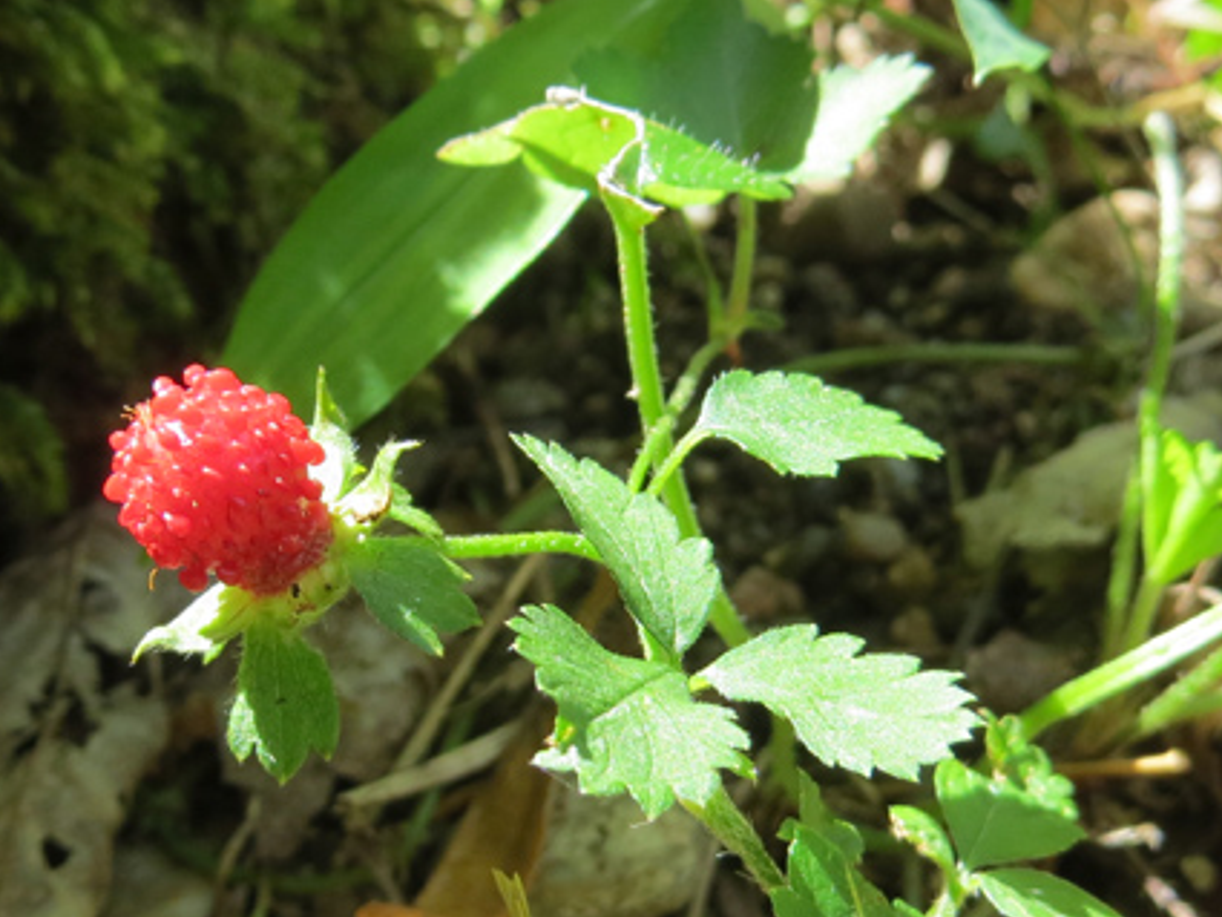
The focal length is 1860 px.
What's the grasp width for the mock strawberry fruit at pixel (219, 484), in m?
0.01 m
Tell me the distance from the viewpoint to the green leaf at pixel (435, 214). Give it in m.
0.13 m
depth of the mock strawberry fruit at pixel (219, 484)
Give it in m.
0.09 m
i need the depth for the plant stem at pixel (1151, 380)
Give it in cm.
13 cm
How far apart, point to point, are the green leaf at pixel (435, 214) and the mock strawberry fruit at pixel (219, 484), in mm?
45 mm
